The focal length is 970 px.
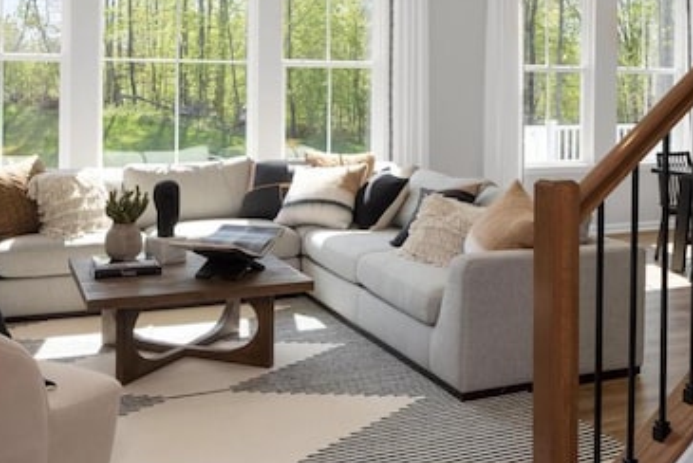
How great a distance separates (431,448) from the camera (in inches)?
142

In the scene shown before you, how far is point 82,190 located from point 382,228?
6.27ft

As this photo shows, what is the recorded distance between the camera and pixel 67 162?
7179 millimetres

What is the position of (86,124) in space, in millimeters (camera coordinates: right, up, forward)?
(-1866, 768, 7211)

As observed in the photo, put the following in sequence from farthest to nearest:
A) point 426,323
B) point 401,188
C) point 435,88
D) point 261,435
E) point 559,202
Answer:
point 435,88 → point 401,188 → point 426,323 → point 261,435 → point 559,202

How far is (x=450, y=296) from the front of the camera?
420 cm

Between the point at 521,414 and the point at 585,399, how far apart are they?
341mm

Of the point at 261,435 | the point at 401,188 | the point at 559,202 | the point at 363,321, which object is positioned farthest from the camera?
the point at 401,188

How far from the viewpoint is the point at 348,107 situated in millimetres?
8067

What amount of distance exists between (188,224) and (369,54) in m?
2.46

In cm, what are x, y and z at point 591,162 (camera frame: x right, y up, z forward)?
(233, 66, 919)

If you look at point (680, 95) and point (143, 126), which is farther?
point (143, 126)

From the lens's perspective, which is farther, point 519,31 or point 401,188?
point 519,31

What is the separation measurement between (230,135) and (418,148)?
60.4 inches

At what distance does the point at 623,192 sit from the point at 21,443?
7.47 m

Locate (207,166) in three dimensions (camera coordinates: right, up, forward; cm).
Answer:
(-98, 46, 704)

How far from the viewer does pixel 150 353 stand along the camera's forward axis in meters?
4.89

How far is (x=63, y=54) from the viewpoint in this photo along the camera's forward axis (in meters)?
7.15

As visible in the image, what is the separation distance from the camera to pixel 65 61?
281 inches

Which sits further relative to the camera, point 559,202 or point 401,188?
point 401,188

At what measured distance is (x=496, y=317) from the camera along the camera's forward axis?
4.19 m

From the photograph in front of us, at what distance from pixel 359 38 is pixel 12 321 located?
369 cm

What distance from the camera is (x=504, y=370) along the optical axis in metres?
4.24
